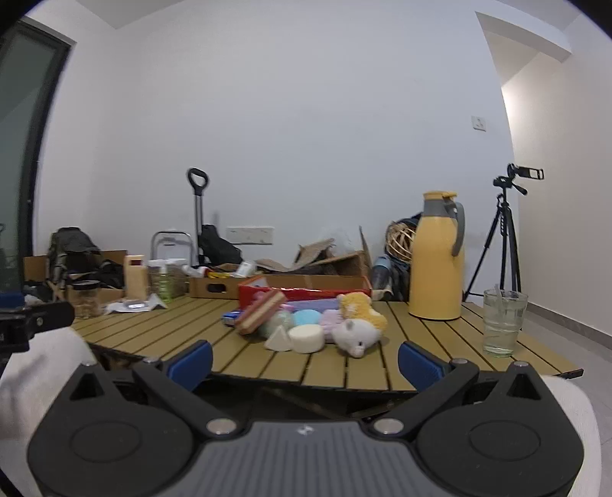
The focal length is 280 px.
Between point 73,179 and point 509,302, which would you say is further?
point 73,179

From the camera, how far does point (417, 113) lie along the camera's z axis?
127.1cm

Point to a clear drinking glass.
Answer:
(504, 323)

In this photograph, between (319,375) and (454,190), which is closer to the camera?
(319,375)

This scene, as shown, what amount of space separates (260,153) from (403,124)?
2.554 feet

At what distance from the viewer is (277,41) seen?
4.259ft

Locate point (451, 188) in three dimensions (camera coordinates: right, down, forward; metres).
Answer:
(0.752, -0.454, 1.296)

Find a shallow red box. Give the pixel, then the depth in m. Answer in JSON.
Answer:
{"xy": [306, 293], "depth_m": 0.672}

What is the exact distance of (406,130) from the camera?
1.29m

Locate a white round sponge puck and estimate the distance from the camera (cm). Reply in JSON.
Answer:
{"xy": [306, 338], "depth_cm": 46.3}

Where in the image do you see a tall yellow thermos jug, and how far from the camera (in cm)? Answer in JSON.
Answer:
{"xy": [436, 263], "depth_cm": 61.4}

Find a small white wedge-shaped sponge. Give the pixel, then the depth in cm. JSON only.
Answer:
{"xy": [278, 339], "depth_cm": 47.5}

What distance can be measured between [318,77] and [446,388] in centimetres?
168.5

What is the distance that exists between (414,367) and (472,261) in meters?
1.46

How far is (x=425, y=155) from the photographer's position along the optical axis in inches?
51.01

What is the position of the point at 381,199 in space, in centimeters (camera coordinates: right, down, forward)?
(36.9, -38.0, 135.3)

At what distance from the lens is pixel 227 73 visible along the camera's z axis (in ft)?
4.46

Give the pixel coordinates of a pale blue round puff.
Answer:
[308,317]

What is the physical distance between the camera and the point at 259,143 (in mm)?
1395

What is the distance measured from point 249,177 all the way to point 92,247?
1.10 metres

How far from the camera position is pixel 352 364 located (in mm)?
416

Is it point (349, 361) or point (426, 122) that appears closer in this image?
point (349, 361)

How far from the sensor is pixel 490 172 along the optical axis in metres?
1.25
